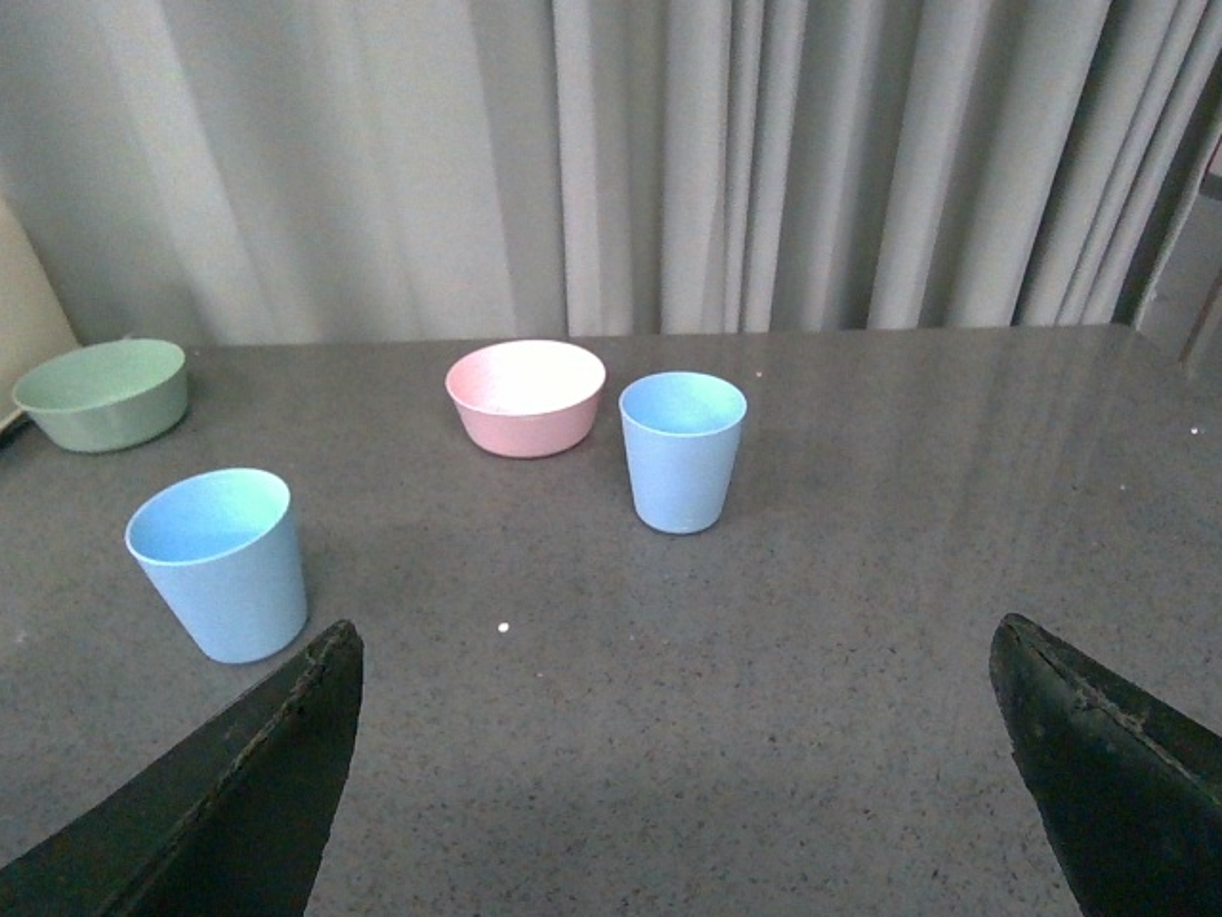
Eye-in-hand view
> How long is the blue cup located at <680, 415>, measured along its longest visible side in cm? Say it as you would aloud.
Ten centimetres
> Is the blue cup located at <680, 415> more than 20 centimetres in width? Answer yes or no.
No
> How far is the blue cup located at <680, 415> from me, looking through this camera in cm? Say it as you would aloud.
Fifty-one centimetres
